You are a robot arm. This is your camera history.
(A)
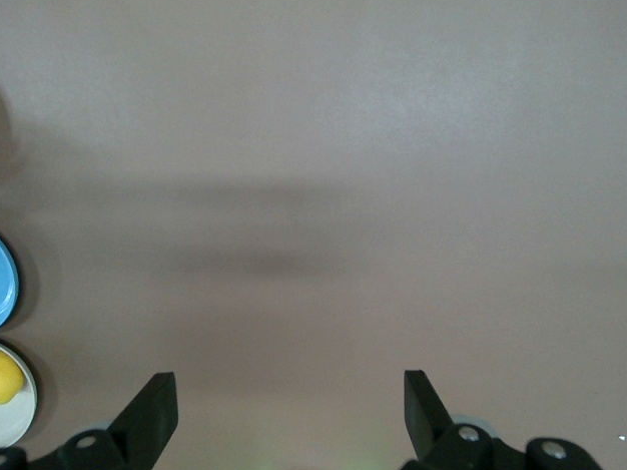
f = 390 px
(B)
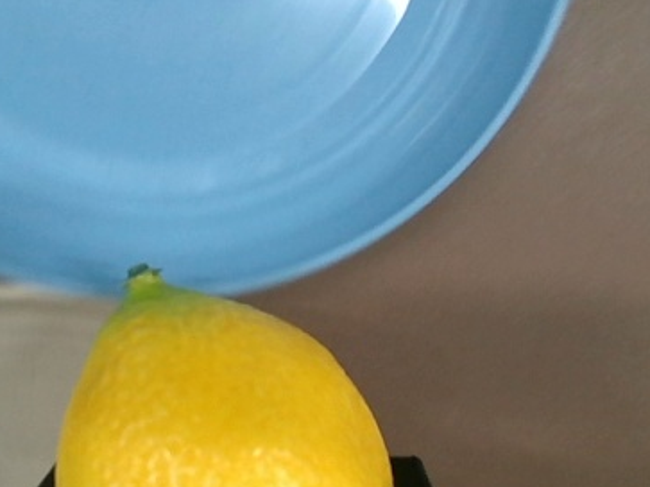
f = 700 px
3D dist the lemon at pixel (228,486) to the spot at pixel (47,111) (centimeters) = 9.8
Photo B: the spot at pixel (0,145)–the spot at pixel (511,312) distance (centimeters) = 14.1
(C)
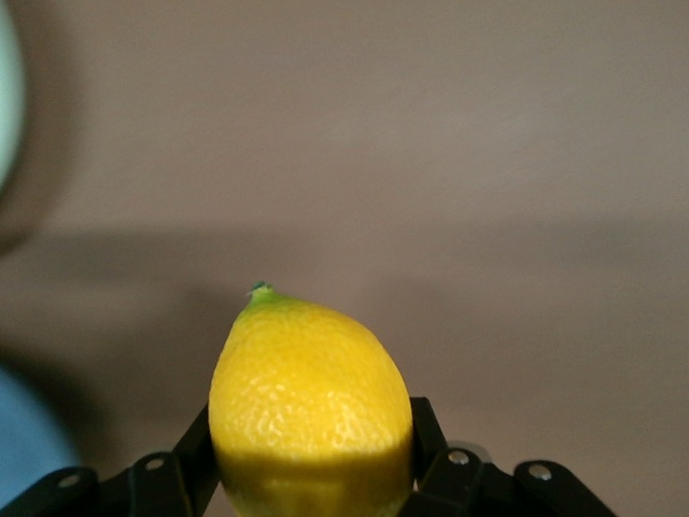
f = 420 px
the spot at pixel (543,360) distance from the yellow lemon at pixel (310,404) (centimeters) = 20.8
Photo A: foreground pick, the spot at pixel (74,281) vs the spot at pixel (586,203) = spot at pixel (586,203)
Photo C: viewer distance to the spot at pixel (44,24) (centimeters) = 21.5
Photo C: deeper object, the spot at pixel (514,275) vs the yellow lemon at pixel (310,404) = spot at pixel (514,275)
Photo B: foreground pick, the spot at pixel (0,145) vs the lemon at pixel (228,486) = lemon at pixel (228,486)
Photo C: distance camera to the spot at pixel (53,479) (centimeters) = 10.0
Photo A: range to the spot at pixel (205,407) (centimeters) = 61.3
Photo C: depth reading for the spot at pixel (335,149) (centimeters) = 23.8
